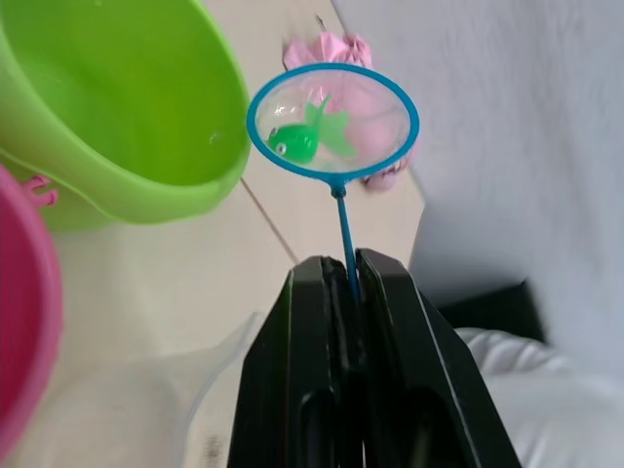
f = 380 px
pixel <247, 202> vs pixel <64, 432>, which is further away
pixel <247, 202>
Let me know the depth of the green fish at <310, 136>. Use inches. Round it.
7
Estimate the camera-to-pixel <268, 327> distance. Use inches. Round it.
3
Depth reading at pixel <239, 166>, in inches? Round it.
7
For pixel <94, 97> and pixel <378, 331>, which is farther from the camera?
pixel <94, 97>
